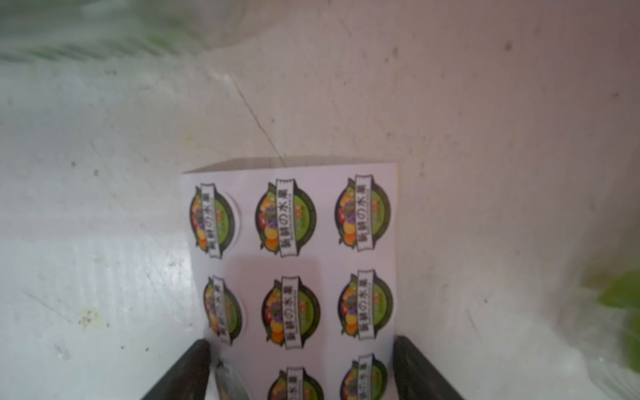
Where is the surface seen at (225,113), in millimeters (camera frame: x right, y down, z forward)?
(-30, -26, 80)

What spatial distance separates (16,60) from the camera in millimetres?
71

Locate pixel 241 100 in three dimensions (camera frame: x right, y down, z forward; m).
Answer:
(-0.025, -0.029, 0.080)

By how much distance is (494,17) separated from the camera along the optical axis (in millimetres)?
82

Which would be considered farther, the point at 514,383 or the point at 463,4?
the point at 514,383

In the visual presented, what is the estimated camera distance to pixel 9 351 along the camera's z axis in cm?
8.6

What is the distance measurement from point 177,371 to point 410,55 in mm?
112

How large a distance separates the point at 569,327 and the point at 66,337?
18.8 cm

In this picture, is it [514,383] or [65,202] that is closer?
[65,202]

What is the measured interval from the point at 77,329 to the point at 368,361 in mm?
107

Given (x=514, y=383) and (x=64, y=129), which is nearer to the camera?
(x=64, y=129)

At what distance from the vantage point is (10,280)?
3.24 inches

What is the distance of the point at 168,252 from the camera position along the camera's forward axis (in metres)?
0.09

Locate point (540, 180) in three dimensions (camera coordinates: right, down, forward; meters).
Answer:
(0.073, -0.006, 0.090)

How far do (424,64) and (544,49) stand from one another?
37 millimetres

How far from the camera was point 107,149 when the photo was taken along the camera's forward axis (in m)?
0.08

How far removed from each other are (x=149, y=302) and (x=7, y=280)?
1.98 inches

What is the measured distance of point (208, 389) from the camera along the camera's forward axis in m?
0.08

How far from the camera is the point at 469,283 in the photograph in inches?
3.77

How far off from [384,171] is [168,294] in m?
0.09

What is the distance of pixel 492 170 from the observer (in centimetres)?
8.9
